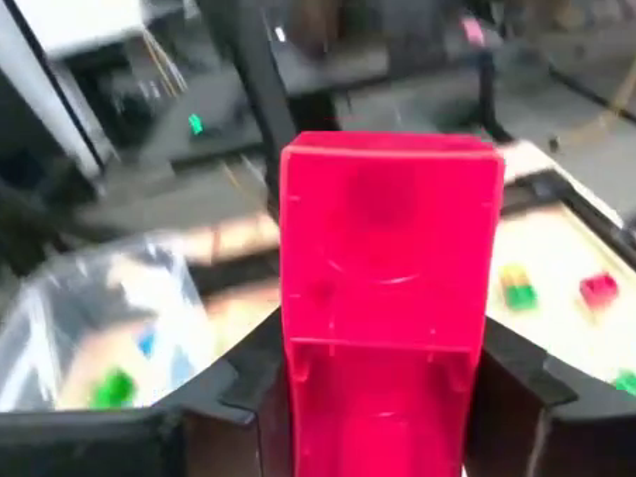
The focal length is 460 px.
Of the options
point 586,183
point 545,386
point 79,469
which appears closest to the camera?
point 79,469

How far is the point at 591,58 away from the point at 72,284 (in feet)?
12.20

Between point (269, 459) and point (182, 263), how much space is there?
50.1 centimetres

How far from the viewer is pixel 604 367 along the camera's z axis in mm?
439

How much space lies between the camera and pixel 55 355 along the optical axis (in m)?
0.60

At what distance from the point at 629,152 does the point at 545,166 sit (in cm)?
193.5

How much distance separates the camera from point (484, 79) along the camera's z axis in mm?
2667

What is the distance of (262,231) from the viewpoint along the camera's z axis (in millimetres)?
779

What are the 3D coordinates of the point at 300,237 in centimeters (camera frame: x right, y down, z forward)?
(-0.3, 0.0, 7.3)

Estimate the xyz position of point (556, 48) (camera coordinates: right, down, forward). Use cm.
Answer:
(177.3, -141.2, 331.7)

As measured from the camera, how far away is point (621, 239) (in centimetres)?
54.8

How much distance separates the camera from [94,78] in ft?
10.27

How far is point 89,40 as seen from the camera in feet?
9.20

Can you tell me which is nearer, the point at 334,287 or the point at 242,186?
the point at 334,287

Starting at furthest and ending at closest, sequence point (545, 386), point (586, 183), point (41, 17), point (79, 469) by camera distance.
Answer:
point (41, 17) > point (586, 183) > point (545, 386) > point (79, 469)

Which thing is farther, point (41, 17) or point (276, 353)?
point (41, 17)

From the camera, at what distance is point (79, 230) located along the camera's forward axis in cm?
59.5

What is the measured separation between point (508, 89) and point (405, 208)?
349.7 cm

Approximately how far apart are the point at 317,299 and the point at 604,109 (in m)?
3.14

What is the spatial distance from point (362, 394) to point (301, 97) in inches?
35.36

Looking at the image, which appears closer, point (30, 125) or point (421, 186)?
point (421, 186)

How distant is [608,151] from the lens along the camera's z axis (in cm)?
226.3

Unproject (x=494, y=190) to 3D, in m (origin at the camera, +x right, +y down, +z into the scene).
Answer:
(0.027, -0.007, 0.068)
